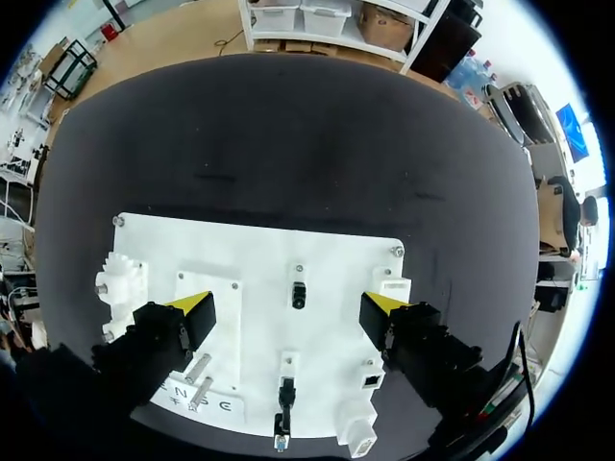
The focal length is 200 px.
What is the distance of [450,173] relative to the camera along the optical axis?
0.606ft

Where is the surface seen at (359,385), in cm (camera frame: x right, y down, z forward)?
(5.9, 14.9, 13.6)

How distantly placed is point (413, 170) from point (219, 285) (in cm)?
21.5

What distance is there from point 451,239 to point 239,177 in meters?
0.230

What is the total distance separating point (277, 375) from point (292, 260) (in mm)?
112

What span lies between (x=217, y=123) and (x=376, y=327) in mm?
216

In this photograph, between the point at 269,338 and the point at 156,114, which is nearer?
the point at 269,338

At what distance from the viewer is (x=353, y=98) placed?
7.40 inches

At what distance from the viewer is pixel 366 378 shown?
0.448 feet

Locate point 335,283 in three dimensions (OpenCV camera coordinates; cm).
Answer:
(3.2, 4.9, 16.0)

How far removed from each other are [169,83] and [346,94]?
22.9 cm

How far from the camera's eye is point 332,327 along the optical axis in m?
0.156

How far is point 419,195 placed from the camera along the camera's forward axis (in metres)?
0.180

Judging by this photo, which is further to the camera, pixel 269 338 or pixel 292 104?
pixel 292 104

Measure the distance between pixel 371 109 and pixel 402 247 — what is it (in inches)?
5.93

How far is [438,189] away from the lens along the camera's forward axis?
0.597 ft

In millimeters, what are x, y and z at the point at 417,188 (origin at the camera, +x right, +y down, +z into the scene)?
(125, -37, 181)

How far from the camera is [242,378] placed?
0.484 feet

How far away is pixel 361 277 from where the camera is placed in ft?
0.529

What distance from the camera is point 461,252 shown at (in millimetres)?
176

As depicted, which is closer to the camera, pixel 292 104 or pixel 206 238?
pixel 206 238
